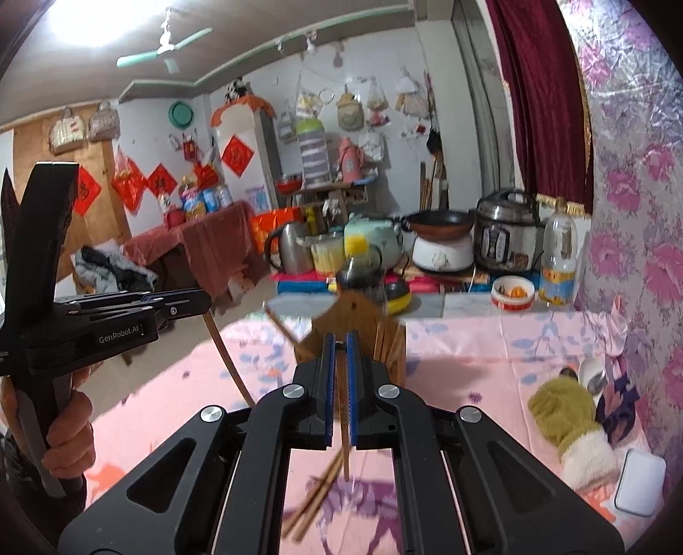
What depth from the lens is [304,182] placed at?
7.195 feet

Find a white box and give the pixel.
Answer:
[638, 483]

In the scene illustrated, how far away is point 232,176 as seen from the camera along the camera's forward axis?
238.7 cm

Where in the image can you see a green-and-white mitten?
(568, 423)

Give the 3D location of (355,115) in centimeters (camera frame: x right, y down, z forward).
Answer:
(12.5, -143.4, 207.5)

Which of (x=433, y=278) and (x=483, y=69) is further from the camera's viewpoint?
(x=483, y=69)

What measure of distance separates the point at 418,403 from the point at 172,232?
5.986 ft

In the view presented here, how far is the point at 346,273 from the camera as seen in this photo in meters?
0.382

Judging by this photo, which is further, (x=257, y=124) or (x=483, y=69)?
(x=257, y=124)

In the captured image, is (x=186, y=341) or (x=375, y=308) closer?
(x=375, y=308)

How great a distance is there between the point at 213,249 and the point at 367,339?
5.676 ft

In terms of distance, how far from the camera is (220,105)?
2417 mm

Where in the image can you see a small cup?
(593, 376)

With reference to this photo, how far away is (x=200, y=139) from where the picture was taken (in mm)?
2523

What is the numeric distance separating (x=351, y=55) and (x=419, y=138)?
1.067 m

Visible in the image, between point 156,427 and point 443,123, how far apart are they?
2407mm

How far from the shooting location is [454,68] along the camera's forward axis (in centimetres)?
151.5

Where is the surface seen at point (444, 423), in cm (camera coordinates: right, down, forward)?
(3.2, 4.7, 6.8)

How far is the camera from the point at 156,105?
188.9 centimetres

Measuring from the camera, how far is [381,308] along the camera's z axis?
1.169 ft
